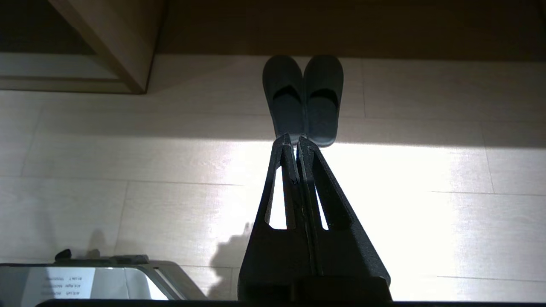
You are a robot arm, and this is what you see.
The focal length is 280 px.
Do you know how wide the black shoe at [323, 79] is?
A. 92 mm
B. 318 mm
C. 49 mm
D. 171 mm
A. 92 mm
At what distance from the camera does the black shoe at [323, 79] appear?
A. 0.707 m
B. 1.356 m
A. 0.707 m
